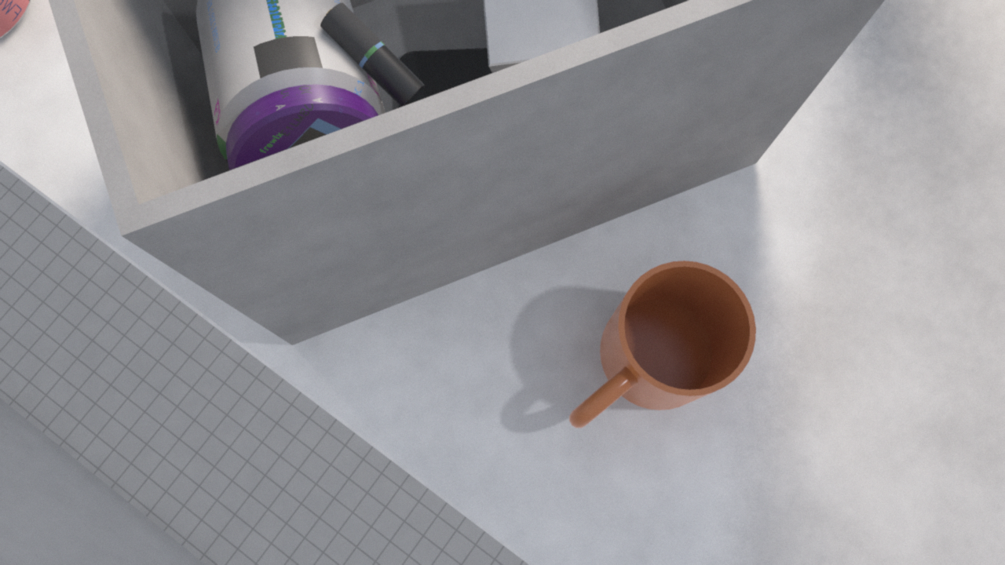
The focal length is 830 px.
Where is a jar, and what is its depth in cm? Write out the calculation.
Position in the image: (278, 76)
Opposite edges: (208, 87), (339, 45)
Size in the image = sqrt((339 - 208)^2 + (87 - 45)^2) = 138 px
Real size ≈ 6.1 cm
Depth = focal length * real size / size in the image = 830 * 6.1 / 138 = 36.7 cm
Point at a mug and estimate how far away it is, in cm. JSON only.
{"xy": [673, 340], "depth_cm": 47.6}
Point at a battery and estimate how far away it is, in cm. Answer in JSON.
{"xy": [371, 54], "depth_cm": 35.5}
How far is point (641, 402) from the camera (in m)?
0.45
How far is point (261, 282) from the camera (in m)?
0.36
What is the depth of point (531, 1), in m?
0.44
